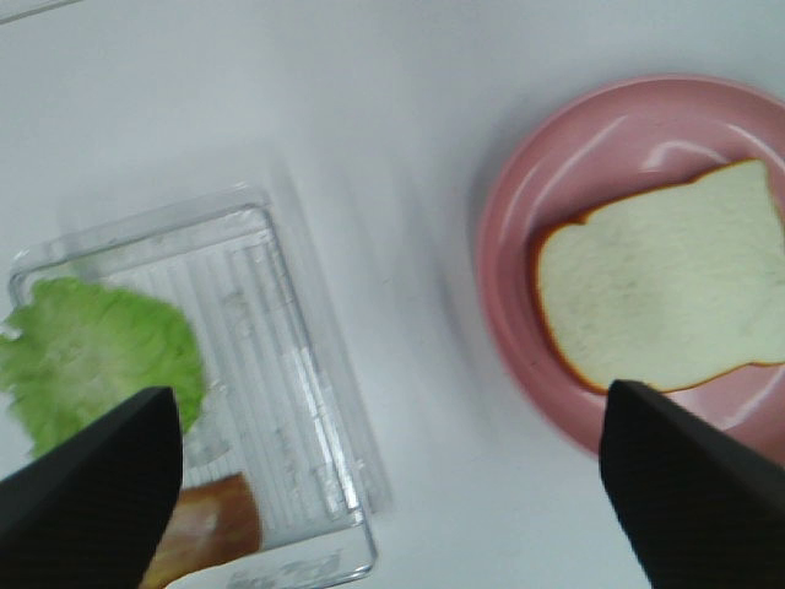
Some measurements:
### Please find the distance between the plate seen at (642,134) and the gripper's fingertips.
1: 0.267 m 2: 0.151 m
1

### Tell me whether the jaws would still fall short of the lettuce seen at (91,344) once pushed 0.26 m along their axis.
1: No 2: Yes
1

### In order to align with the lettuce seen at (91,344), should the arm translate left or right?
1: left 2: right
1

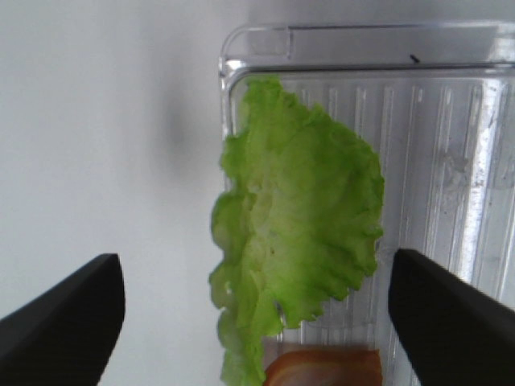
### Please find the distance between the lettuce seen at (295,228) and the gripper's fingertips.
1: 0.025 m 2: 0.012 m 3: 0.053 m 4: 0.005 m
3

